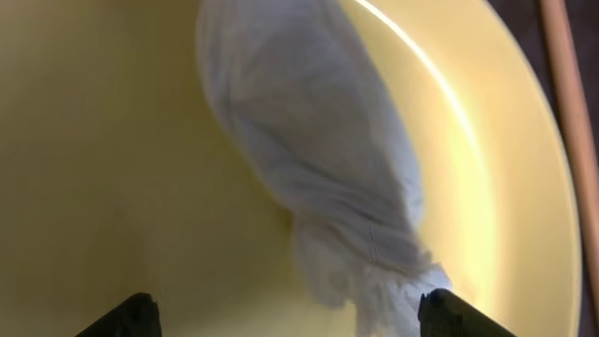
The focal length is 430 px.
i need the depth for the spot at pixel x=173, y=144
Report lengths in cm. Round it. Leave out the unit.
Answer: 10
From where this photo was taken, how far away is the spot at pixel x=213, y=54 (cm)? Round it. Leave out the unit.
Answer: 10
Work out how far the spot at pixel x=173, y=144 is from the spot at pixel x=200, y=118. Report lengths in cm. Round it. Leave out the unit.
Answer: 1
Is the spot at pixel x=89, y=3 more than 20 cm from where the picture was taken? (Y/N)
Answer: N
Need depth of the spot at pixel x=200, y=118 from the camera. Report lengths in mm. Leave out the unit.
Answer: 104
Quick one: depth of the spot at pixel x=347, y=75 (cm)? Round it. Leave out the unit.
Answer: 10
